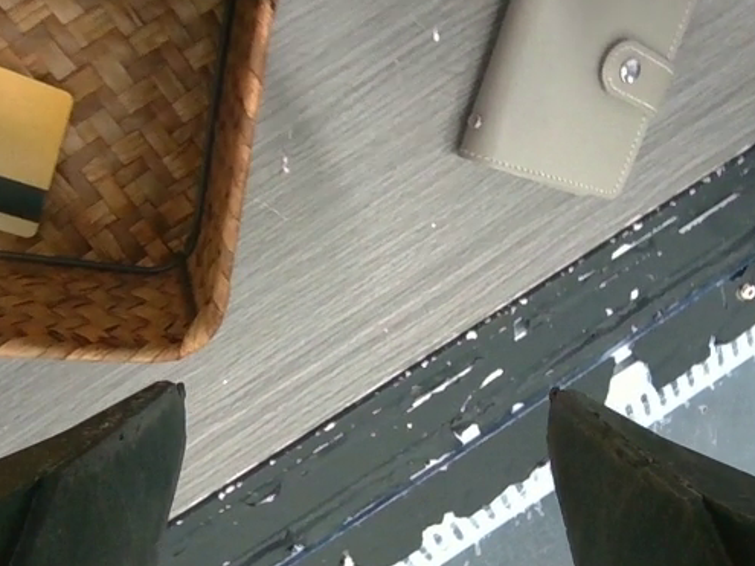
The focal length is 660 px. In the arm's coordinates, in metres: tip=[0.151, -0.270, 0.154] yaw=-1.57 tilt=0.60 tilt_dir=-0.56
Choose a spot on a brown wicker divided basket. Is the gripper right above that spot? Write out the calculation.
Brown wicker divided basket: at (134, 26)
Spot straight below the gripper: (253, 245)
Gap right in the picture ≈ -0.036 m
Gap up in the picture ≈ 0.082 m
Picture right, in the arm's axes = (cos(yaw), sin(yaw)) = (cos(-1.57), sin(-1.57)) = (0.001, -1.000)
Picture up, in the arm's axes = (-sin(yaw), cos(yaw)) = (1.000, 0.001)
Move = gap right × picture right + gap up × picture up = -0.036 × (0.001, -1.000) + 0.082 × (1.000, 0.001) = (0.082, 0.036) m
Target = tip + move = (0.151, -0.270) + (0.082, 0.036) = (0.233, -0.234) m
Length of the move = √(0.082² + 0.036²) = 0.090 m
Lined up (within 0.02 m)? 0.090 ≥ 0.02, so no
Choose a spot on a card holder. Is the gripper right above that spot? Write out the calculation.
Card holder: at (578, 72)
Spot straight below the gripper: (253, 245)
Gap right in the picture ≈ 0.132 m
Gap up in the picture ≈ 0.068 m
Picture right, in the arm's axes = (cos(yaw), sin(yaw)) = (cos(-1.57), sin(-1.57)) = (0.001, -1.000)
Picture up, in the arm's axes = (-sin(yaw), cos(yaw)) = (1.000, 0.001)
Move = gap right × picture right + gap up × picture up = 0.132 × (0.001, -1.000) + 0.068 × (1.000, 0.001) = (0.068, -0.132) m
Target = tip + move = (0.151, -0.270) + (0.068, -0.132) = (0.219, -0.402) m
Length of the move = √(0.068² + (-0.132)²) = 0.148 m
Lined up (within 0.02 m)? 0.148 ≥ 0.02, so no
